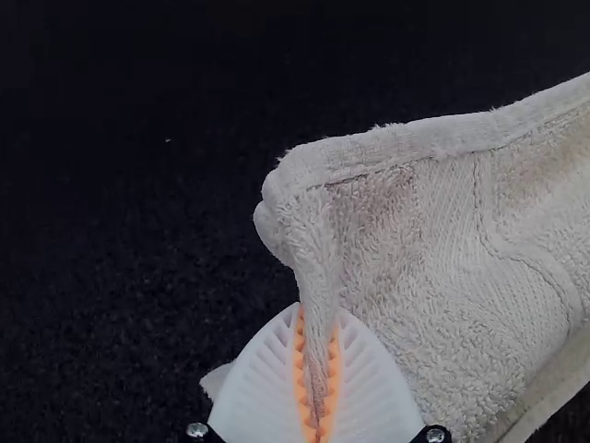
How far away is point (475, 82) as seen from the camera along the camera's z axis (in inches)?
10.84

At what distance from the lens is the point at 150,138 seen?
9.64 inches

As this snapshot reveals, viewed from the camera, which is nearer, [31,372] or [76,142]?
[31,372]

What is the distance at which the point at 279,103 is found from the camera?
25.9cm

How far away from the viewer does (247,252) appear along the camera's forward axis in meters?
0.21

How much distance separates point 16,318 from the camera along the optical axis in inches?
7.41

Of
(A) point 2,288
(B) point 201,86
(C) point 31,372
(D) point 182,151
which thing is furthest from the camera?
(B) point 201,86

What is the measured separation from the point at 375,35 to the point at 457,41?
0.178ft

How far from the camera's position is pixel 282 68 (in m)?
0.28

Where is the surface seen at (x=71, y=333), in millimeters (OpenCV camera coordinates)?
(-106, 44, 187)

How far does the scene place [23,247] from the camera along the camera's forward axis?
208 millimetres

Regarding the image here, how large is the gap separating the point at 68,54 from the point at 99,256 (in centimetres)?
17.3

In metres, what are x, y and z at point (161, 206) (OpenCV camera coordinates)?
(-0.073, -0.011, 0.222)

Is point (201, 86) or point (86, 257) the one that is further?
point (201, 86)

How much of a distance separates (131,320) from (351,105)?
154 mm

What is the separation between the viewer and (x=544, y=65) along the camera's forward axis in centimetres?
29.1

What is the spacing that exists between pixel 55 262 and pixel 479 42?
11.10 inches

